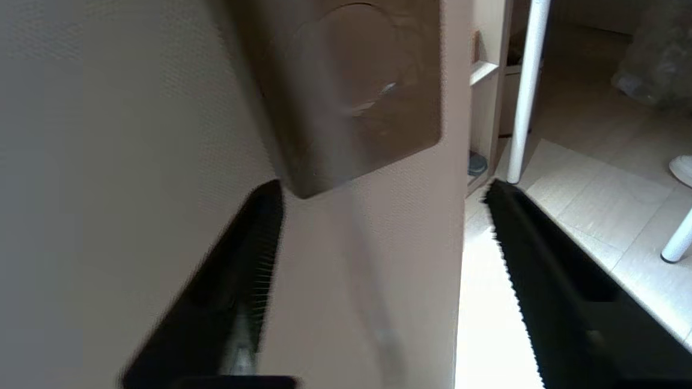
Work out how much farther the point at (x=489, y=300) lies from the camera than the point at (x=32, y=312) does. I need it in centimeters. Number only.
85.7
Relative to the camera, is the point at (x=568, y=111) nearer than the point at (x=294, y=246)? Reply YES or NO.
NO
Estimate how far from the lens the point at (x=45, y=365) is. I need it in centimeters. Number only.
20.4
